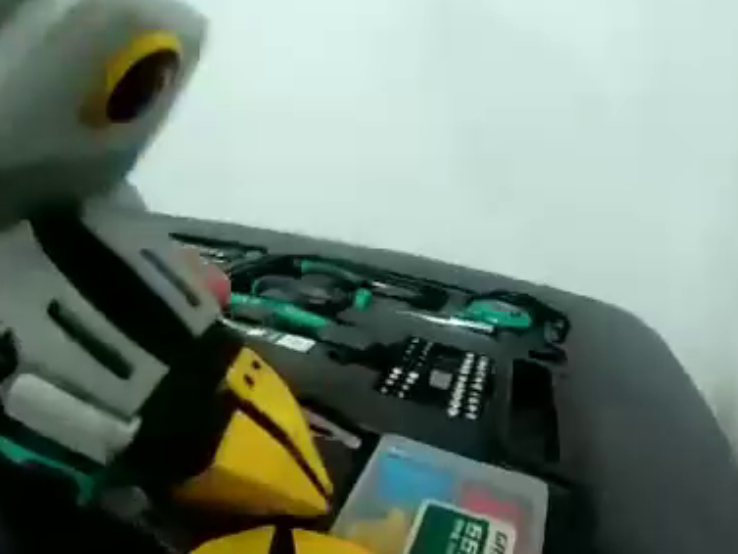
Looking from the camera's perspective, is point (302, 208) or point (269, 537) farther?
point (302, 208)

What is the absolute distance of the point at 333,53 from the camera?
0.657 meters

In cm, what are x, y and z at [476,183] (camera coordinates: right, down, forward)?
(17.2, -15.0, 63.2)

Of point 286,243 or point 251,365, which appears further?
point 286,243

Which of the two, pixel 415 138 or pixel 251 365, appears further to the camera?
pixel 415 138

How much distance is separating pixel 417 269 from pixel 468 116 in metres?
0.279

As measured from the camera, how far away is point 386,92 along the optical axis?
64.6 cm

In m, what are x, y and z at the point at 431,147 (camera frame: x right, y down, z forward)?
(0.106, -0.209, 0.644)

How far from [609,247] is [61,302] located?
0.673 m

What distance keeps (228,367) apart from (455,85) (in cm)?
62.0

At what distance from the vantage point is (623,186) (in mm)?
543

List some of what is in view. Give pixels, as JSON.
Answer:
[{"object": "clear parts box", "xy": [453, 537]}]

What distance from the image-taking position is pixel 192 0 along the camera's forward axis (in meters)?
0.715

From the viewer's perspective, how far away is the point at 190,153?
811 millimetres

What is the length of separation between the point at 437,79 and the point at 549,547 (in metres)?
0.644

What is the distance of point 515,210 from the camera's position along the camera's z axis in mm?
619

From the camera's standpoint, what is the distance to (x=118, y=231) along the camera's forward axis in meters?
0.108

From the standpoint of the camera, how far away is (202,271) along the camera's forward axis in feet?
0.452
